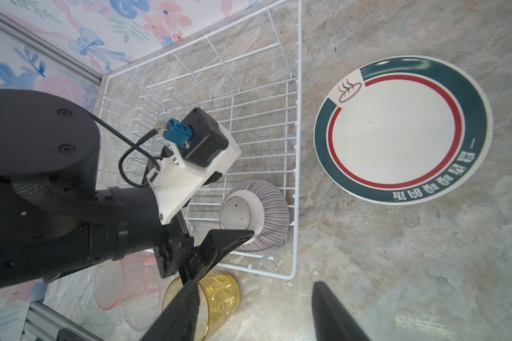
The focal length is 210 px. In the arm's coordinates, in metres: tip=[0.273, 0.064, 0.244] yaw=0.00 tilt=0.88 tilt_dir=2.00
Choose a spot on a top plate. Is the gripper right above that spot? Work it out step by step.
Top plate: pixel (403, 125)
Spot straight below the gripper: (327, 259)
Error right in the picture ≈ 0.113 m
Error up in the picture ≈ 0.152 m
Picture right, in the arm's axes = (cos(yaw), sin(yaw)) = (cos(0.00), sin(0.00)) = (1.000, 0.000)
Picture up, in the arm's axes = (-sin(yaw), cos(yaw)) = (0.000, 1.000)
Move = error right × picture right + error up × picture up = 0.113 × (1.000, 0.000) + 0.152 × (0.000, 1.000) = (0.113, 0.152) m
Target = tip + move = (0.273, 0.064) + (0.113, 0.152) = (0.386, 0.216) m
Length of the move = √(0.113² + 0.152²) = 0.189 m
Lined up (within 0.02 m)? 0.189 ≥ 0.02, so no
